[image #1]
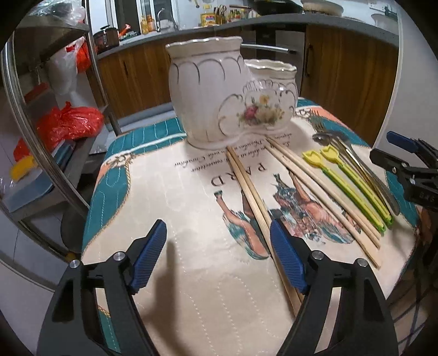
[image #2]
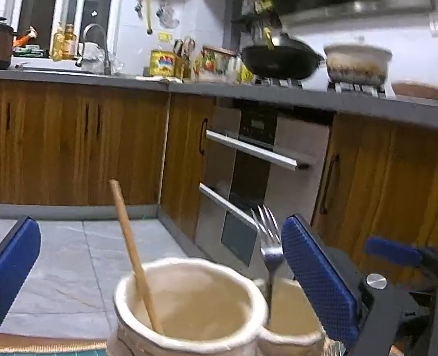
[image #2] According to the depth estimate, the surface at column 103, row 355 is 230 mm from the camera.
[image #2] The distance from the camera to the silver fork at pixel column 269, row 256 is 245 mm.
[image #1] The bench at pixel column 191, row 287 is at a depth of 103 mm.
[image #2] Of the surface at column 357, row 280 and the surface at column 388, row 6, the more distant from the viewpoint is the surface at column 388, row 6.
